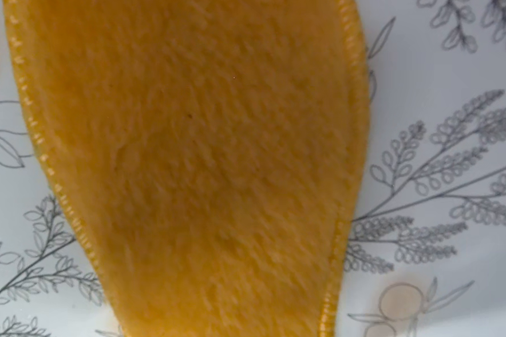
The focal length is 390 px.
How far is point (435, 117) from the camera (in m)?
0.09
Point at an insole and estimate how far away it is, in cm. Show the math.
Location: (185, 36)
Endpoints: (52, 186), (363, 157)
Apparent size = √((363 − 52)² + (186 − 157)²) = 312 px
True size ≈ 7.9 cm
Distance from the camera = focal length × true size / apparent size = 390 × 7.9 / 312 = 9.9 cm
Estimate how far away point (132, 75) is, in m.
0.09
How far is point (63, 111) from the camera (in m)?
0.10
